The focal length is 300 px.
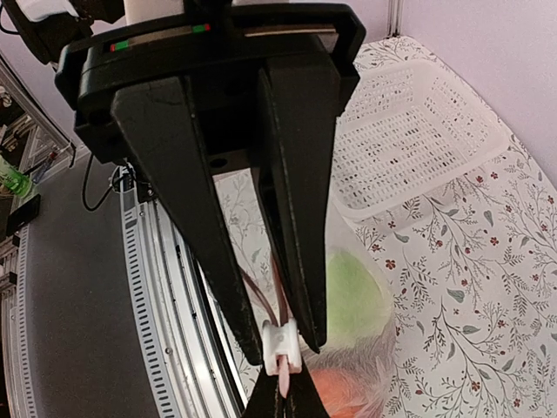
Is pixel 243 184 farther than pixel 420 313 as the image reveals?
Yes

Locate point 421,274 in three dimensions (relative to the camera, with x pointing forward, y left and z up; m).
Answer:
(0.419, -0.221, -0.104)

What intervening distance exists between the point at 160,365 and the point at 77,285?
26.0cm

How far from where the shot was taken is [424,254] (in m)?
0.43

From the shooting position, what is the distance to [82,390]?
393 millimetres

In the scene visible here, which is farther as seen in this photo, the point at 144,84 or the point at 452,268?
the point at 452,268

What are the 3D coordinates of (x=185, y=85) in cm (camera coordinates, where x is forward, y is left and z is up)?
(6.5, 2.3, 2.9)

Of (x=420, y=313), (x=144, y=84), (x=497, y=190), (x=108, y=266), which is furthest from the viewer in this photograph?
(x=108, y=266)

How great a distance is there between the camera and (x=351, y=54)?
0.09 meters

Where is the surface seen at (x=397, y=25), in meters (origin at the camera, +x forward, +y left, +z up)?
(0.740, -0.359, 0.555)

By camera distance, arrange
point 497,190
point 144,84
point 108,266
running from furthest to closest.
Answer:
1. point 108,266
2. point 497,190
3. point 144,84

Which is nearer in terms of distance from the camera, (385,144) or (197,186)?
(197,186)

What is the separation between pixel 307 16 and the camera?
81mm

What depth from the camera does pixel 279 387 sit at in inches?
2.63

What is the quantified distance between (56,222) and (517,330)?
98.0cm

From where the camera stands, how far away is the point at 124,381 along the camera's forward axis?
39.8 cm

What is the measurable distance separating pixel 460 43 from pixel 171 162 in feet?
2.57

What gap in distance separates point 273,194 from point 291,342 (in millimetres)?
41

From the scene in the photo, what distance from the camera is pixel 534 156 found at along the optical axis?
480 millimetres

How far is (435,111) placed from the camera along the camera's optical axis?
0.54 meters

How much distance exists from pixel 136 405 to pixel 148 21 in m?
0.53

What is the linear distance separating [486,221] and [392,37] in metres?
0.65

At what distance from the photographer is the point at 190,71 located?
67mm
